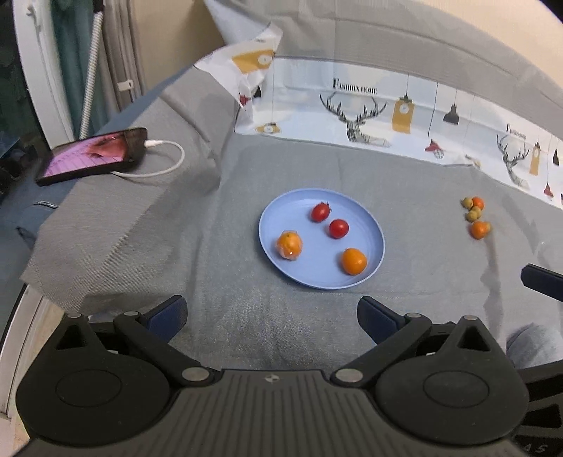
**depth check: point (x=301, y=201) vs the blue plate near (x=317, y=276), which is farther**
point (x=301, y=201)

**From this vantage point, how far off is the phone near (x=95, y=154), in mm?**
approx. 250mm

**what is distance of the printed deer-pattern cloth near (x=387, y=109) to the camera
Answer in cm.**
approx. 62.9cm

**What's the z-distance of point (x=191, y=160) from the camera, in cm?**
approx. 33.6cm

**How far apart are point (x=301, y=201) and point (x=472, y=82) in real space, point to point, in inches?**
approx. 26.3in

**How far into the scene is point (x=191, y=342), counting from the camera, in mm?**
approx. 290mm

